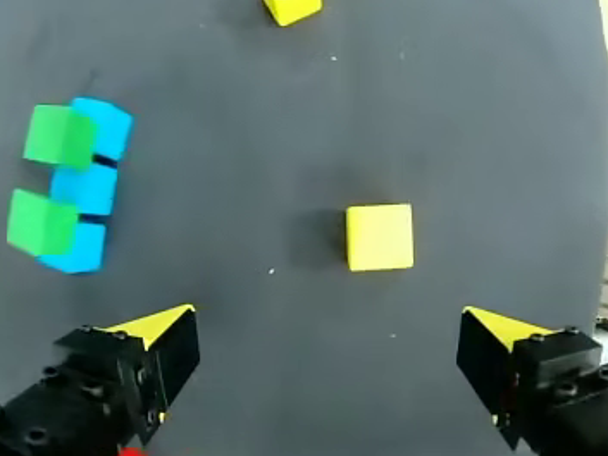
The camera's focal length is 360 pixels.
How far does the yellow cube at (378, 238) lie from the point of view of this shot, in m? Tell me briefly.
Around 0.167 m.
Can you tell how far the spot at pixel (14, 166) is from the camera, in m? Answer in a sentence.
The spot at pixel (14, 166) sits about 0.214 m away.
What's the spatial distance between the yellow cube at (378, 238) and the spot at pixel (581, 184), in m? Tell me briefly.
Estimated: 0.154 m.
Estimate how far the spot at pixel (109, 224) lies from the spot at pixel (54, 43) in the physical scene. (in m) Tell me briefly.
Around 0.164 m, point to point.
i need the depth for the spot at pixel (109, 224)
(in m) Answer in a sentence.
It's about 0.208 m away.
Which object, the spot at pixel (128, 393) or the spot at pixel (331, 417), has more distance to the camera? Tell me briefly.
Farther: the spot at pixel (331, 417)
